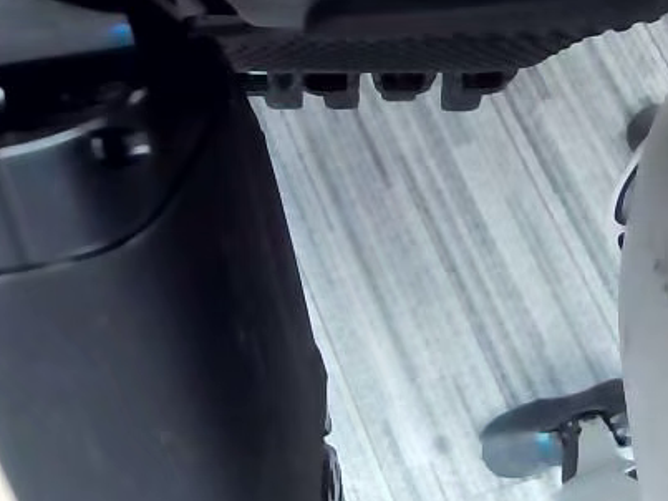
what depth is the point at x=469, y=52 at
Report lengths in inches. Looks like 3.0 in.
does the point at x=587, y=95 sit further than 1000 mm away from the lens nope
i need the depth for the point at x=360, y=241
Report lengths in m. Maybe 0.685 m.
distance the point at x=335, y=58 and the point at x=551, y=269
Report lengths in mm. Best guess: 590 mm.
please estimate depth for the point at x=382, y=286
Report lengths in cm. I'd estimate 68.3 cm.
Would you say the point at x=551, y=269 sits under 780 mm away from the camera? yep
